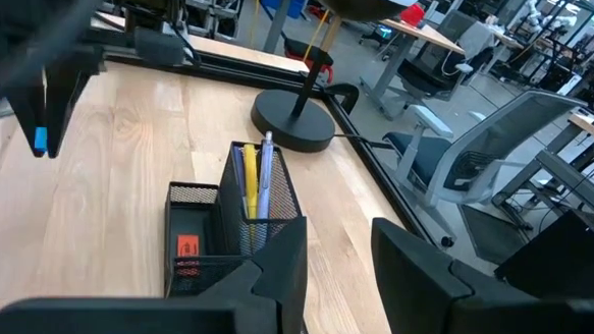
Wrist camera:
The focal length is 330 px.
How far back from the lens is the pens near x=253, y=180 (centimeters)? about 32.4 cm
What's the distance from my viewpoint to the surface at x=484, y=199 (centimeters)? about 164.1 cm
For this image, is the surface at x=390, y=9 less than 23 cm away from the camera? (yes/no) no
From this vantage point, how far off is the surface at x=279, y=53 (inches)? about 108.9 in
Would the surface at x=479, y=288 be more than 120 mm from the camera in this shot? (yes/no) no
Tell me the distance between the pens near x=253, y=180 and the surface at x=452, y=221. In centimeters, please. about 202.5 cm
